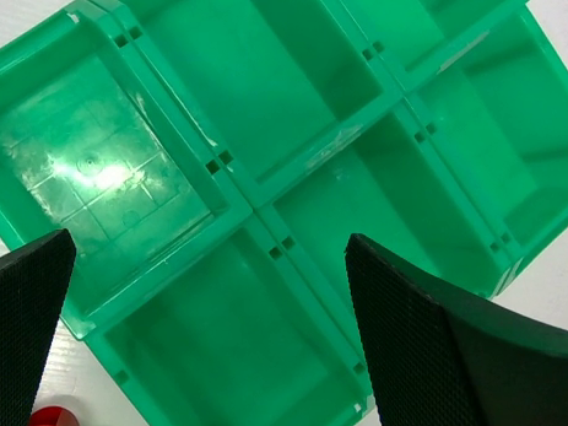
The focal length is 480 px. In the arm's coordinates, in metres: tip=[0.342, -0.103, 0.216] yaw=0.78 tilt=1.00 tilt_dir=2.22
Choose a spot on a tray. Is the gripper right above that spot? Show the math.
Tray: pixel (241, 187)
Spot straight below the gripper: (165, 235)
Offset right in the picture ≈ 0.037 m
Offset up in the picture ≈ 0.028 m
Picture right, in the arm's axes = (cos(yaw), sin(yaw)) = (cos(0.78), sin(0.78)) = (0.711, 0.703)
Picture up, in the arm's axes = (-sin(yaw), cos(yaw)) = (-0.703, 0.711)
Move = offset right × picture right + offset up × picture up = 0.037 × (0.711, 0.703) + 0.028 × (-0.703, 0.711) = (0.007, 0.046) m
Goal = tip + move = (0.342, -0.103) + (0.007, 0.046) = (0.349, -0.057) m
Distance to move = √(0.007² + 0.046²) = 0.047 m
Lined up (within 0.02 m)? 0.047 ≥ 0.02, so no
